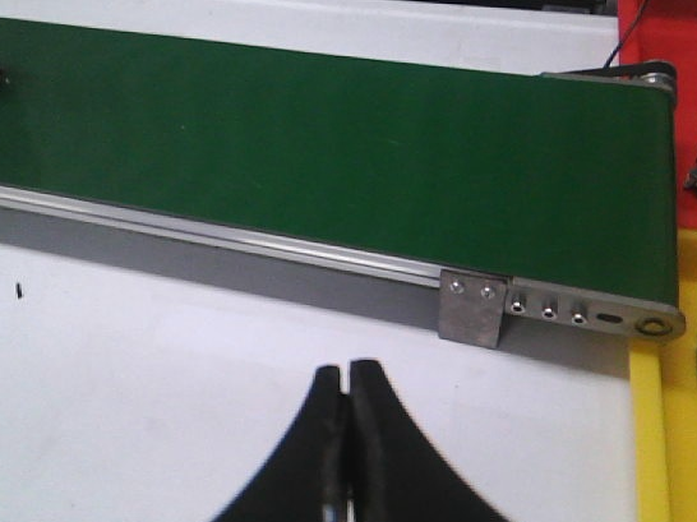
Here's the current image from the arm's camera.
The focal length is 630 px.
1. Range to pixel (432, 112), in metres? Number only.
0.374
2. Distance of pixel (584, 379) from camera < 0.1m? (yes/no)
No.
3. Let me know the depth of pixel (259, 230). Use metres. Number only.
0.335
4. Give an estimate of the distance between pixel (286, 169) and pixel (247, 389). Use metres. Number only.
0.128
